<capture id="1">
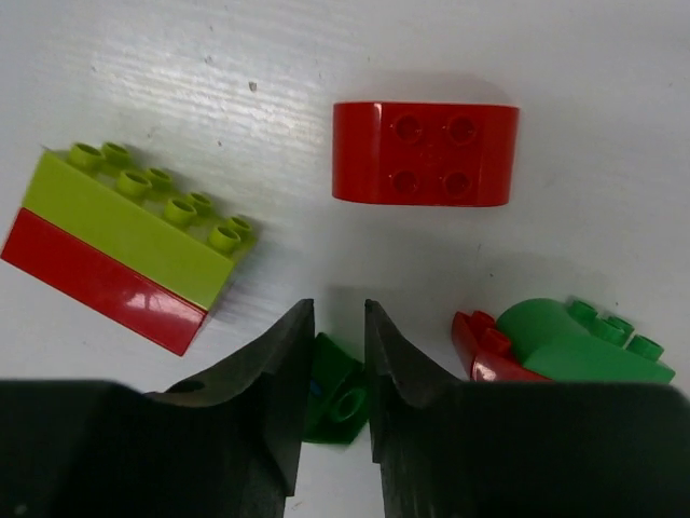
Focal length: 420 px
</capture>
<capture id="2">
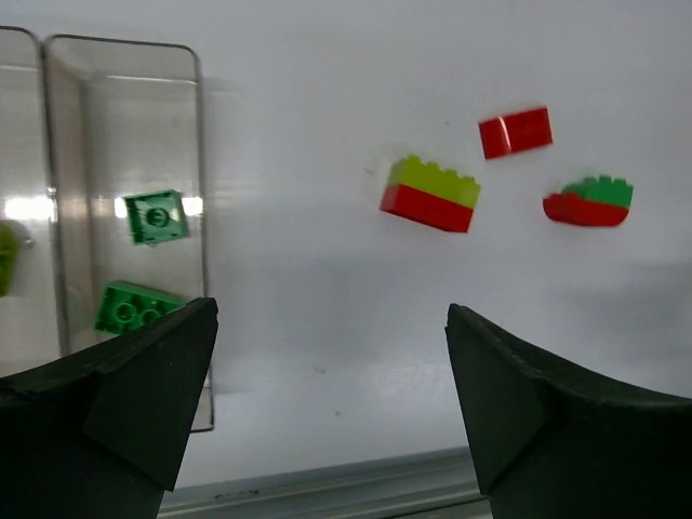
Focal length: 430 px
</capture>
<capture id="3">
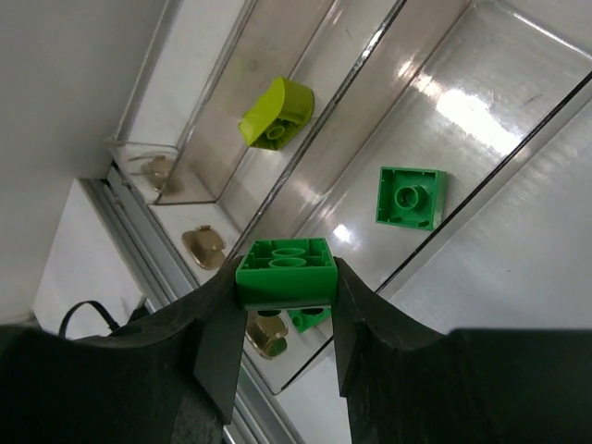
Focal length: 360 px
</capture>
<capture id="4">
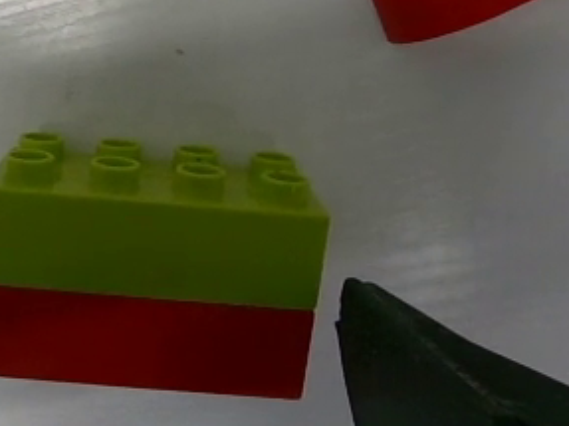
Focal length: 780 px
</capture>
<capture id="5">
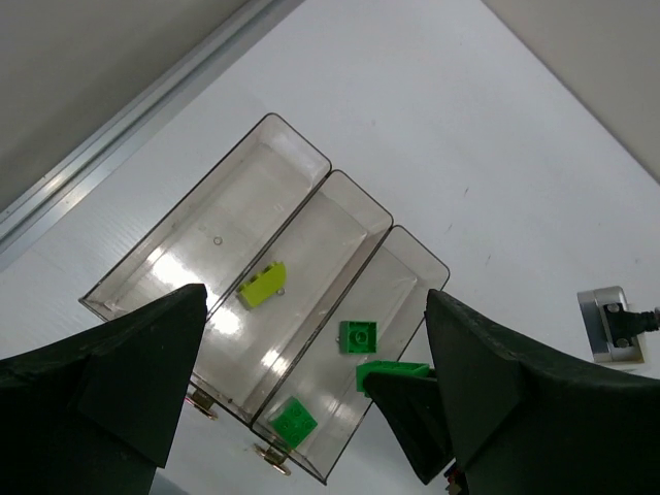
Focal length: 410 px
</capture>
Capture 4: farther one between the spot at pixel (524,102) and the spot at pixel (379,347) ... The spot at pixel (524,102)
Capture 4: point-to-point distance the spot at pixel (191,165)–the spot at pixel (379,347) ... 0.050 m
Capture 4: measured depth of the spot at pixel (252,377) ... 0.152 m
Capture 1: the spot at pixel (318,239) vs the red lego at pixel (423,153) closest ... The red lego at pixel (423,153)
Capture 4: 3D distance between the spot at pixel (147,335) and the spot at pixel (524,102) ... 0.095 m
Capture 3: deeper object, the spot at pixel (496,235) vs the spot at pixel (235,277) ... The spot at pixel (496,235)
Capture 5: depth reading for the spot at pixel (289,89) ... 0.450 m
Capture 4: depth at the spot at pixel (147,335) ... 0.146 m
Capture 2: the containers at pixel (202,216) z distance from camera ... 0.304 m
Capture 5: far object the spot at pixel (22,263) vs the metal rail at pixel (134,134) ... The metal rail at pixel (134,134)
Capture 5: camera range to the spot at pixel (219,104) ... 0.420 m
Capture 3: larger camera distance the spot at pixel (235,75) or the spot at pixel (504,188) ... The spot at pixel (235,75)
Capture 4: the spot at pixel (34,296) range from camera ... 0.140 m
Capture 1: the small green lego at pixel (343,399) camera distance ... 0.152 m
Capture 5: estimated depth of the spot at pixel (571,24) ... 0.549 m
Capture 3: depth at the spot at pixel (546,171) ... 0.178 m
